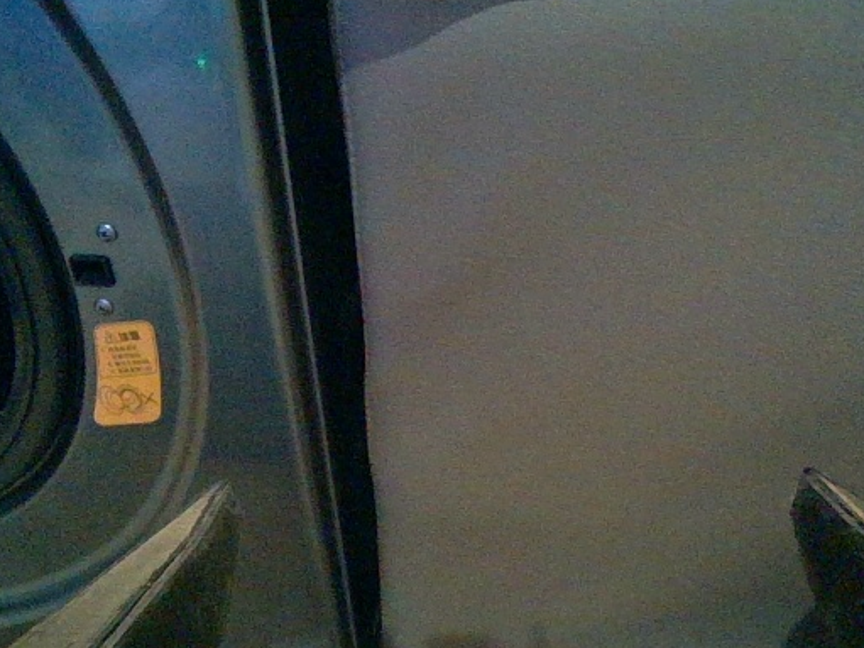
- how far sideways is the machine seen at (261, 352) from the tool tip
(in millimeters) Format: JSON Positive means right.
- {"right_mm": -95}
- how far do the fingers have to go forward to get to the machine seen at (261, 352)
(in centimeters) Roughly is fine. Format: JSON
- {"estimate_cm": 20}
